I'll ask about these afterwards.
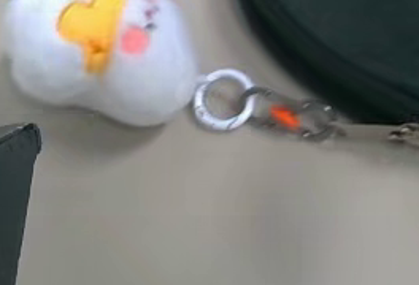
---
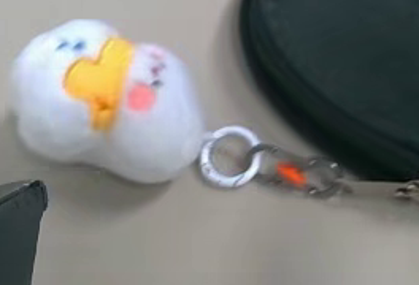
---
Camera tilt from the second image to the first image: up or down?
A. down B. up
A. down
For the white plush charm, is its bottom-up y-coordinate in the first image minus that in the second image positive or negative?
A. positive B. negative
A. positive
